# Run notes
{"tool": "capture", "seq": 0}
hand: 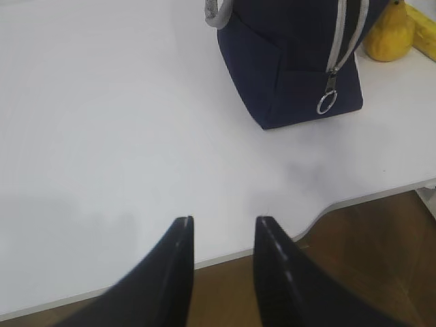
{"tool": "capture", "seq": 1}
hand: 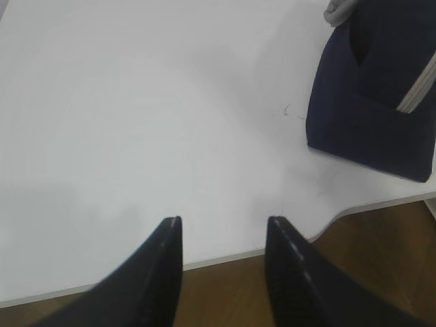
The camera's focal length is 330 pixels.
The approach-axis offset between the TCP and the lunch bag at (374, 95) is 212mm.
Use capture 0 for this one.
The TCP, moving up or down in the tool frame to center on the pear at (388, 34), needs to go 58mm up.
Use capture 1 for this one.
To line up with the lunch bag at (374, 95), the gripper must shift right.
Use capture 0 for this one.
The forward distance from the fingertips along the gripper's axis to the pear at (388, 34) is 372mm.
